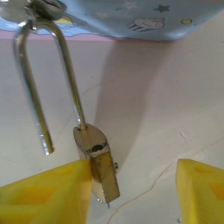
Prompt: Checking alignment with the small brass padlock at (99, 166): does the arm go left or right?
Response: I'd say left.

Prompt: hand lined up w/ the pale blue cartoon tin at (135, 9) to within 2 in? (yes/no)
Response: no

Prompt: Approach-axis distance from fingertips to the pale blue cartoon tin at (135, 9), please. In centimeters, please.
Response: 2.5 cm along the approach axis.

